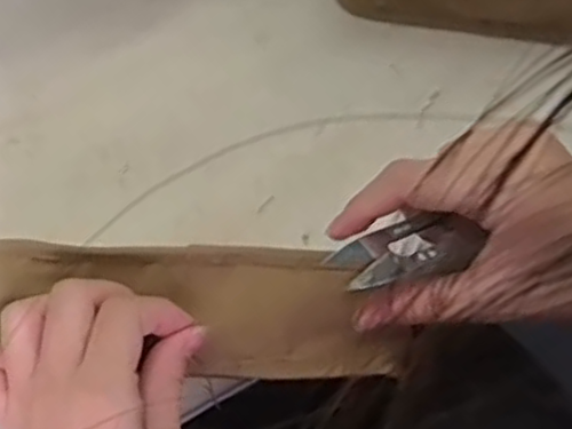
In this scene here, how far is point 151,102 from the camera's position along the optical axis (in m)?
0.444

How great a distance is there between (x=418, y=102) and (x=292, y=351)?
19.7 centimetres

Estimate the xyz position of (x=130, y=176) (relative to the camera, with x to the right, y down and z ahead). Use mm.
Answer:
(-87, -21, 427)

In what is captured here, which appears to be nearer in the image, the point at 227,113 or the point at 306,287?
the point at 306,287

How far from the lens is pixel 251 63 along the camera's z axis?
464 mm

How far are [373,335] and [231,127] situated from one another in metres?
0.158

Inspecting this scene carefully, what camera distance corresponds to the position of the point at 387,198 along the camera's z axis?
0.331m

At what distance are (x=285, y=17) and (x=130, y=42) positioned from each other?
0.305 ft

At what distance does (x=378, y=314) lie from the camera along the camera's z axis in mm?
331

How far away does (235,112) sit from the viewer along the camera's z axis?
451 mm

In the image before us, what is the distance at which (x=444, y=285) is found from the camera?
33.2cm

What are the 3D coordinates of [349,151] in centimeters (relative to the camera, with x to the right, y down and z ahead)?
(3.3, -3.6, 46.1)

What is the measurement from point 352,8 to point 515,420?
0.330 metres

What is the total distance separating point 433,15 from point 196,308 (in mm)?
256

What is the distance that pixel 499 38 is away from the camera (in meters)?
0.498

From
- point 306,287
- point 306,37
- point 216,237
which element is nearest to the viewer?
point 306,287

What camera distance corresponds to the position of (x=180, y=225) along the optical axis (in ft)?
1.386

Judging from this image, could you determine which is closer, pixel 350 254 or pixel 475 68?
pixel 350 254

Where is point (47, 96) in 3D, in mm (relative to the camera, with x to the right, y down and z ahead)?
(-138, -70, 433)

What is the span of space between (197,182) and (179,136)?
0.030 meters

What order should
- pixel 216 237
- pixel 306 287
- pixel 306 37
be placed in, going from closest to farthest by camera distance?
pixel 306 287
pixel 216 237
pixel 306 37

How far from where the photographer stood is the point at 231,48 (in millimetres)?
466
